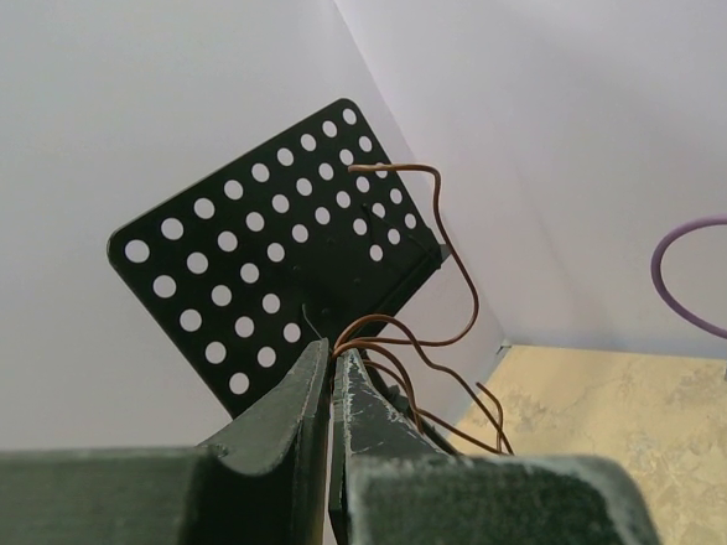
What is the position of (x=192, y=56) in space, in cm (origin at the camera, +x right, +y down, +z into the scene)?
(-27.5, -34.7, 76.9)

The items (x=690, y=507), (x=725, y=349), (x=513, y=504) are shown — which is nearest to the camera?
(x=513, y=504)

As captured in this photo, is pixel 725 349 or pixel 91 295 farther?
pixel 725 349

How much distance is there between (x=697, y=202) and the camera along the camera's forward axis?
0.743 metres

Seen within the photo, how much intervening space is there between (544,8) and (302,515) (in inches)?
32.88

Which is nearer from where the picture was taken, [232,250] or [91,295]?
[232,250]

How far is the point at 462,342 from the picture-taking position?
112.4 centimetres

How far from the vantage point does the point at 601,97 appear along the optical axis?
29.38 inches

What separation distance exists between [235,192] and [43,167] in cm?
30.0

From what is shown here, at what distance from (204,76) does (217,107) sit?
0.169 ft

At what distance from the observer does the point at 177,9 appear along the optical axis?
0.758 metres

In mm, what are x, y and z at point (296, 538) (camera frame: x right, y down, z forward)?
(-9, 36, 64)

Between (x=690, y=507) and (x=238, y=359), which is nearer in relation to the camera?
(x=238, y=359)

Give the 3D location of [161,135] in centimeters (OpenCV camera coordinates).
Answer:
(-30.9, -20.9, 73.2)

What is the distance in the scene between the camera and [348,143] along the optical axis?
65.9cm

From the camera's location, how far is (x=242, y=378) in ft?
1.689

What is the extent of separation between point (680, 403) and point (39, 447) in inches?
38.24

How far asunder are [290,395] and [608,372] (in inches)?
39.13

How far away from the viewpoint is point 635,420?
0.819m

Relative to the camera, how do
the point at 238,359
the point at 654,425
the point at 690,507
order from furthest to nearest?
the point at 654,425, the point at 690,507, the point at 238,359

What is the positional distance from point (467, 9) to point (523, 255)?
0.493m

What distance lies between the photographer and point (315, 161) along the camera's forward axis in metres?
0.619

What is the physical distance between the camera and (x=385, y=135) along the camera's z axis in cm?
102.1
